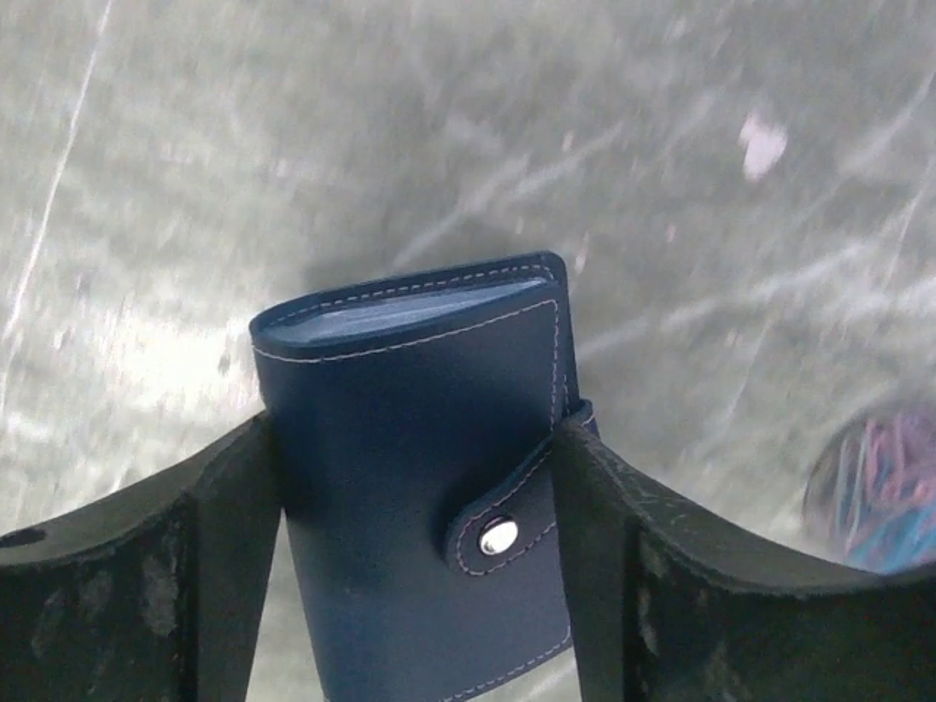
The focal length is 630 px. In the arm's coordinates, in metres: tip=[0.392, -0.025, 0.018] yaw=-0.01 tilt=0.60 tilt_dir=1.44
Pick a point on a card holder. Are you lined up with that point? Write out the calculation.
Card holder: pixel (416, 364)
Where the gripper would land if lowered vertically: (421, 428)
Error right in the image: about -0.001 m
Error up in the image: about 0.021 m
Image right, in the arm's axes = (cos(yaw), sin(yaw)) = (cos(-0.01), sin(-0.01)) = (1.000, -0.010)
Image up, in the arm's axes = (-sin(yaw), cos(yaw)) = (0.010, 1.000)
Move = error right * image right + error up * image up = -0.001 * (1.000, -0.010) + 0.021 * (0.010, 1.000) = (-0.001, 0.021) m
New position = tip + move = (0.392, -0.025) + (-0.001, 0.021) = (0.391, -0.004) m
Distance to move = sqrt((-0.001)^2 + 0.021^2) = 0.021 m
Lined up (within 0.02 m)? 0.021 >= 0.02, so no
